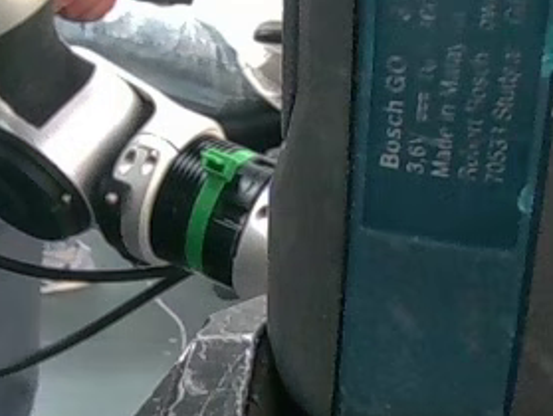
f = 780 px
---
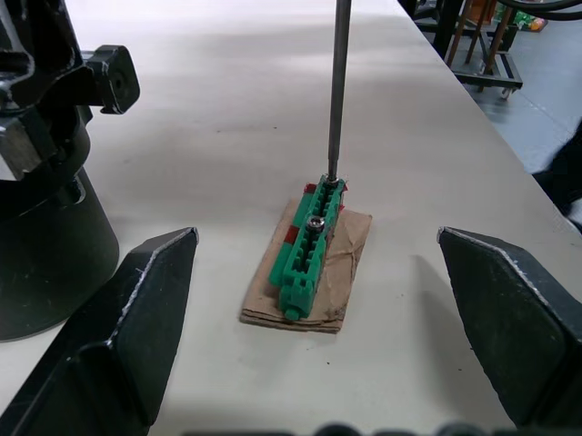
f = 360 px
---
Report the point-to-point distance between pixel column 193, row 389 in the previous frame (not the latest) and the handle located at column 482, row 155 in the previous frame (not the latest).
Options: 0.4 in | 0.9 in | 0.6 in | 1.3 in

1.3 in

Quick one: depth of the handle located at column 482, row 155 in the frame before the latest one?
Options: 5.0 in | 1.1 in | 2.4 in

2.4 in

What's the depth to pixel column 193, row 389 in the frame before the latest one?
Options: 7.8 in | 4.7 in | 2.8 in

2.8 in

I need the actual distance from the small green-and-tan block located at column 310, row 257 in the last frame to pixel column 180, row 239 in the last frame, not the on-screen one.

1.4 in.

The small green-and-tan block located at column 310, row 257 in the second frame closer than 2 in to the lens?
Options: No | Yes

No

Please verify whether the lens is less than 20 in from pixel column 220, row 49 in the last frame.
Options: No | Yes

Yes

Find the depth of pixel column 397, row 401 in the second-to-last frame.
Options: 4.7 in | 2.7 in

2.7 in

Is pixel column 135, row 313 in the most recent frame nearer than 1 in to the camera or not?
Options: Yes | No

No

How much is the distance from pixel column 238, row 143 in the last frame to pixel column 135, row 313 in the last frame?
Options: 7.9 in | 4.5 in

4.5 in

